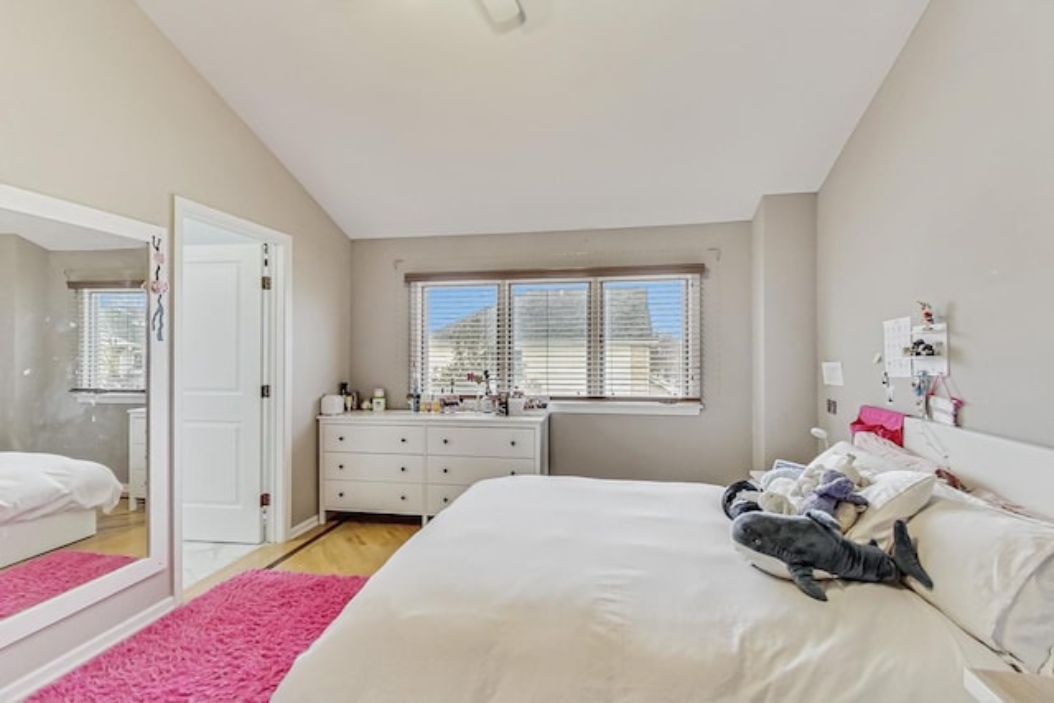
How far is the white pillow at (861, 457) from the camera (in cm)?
189.9
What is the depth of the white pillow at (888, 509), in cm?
147.2
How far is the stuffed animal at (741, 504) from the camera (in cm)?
198.4
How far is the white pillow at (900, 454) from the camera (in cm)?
207.5
